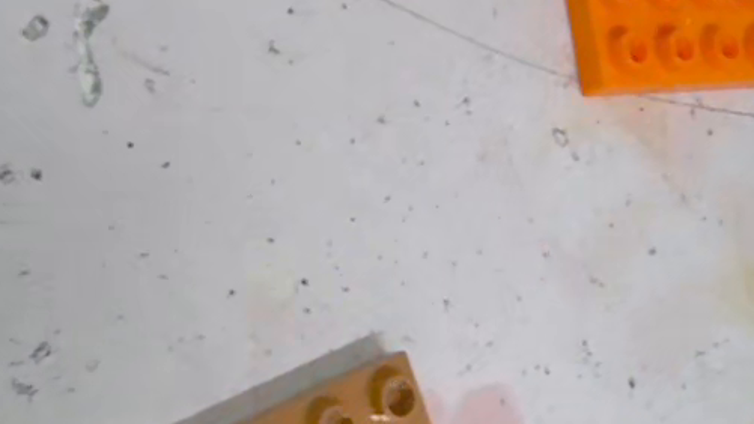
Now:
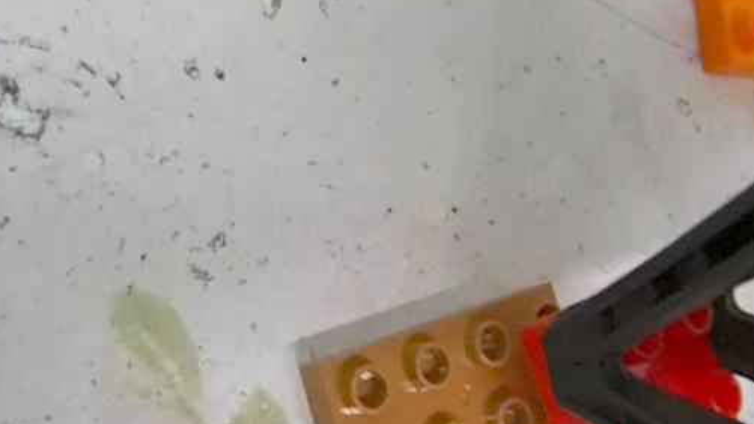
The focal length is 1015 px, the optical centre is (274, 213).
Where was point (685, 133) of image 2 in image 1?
[562, 164]
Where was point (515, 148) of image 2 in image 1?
[370, 206]
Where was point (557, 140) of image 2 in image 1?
[417, 192]
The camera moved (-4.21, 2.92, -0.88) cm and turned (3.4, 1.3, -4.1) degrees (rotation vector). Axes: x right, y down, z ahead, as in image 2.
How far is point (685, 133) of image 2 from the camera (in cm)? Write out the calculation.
Match in image 1: (562, 164)
Lens distortion: small
With the camera's turn undone = (562, 164) rotated by (-3.4, -1.3, 4.1) degrees = (538, 244)
Disparity in x = 538 − 685 = -147 px
Pixels from centre = 538 − 274 = 264 px
Depth = (focal length × move right − pixels from centre × move ahead) ÷ disparity = (1015 × (-4.21) − 264 × (-0.88)) ÷ (-147) = (-4273.15 − (-232.32)) ÷ (-147) = -4040.83 ÷ (-147) = 27.5 cm
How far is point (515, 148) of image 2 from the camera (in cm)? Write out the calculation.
Match in image 1: (370, 206)
Lens distortion: small
With the camera's turn undone = (370, 206) rotated by (-3.4, -1.3, 4.1) degrees = (345, 272)
Disparity in x = 345 − 515 = -170 px
Pixels from centre = 345 − 274 = 71 px
Depth = (focal length × move right − pixels from centre × move ahead) ÷ disparity = (1015 × (-4.21) − 71 × (-0.88)) ÷ (-170) = (-4273.15 − (-62.48)) ÷ (-170) = -4210.67 ÷ (-170) = 24.8 cm
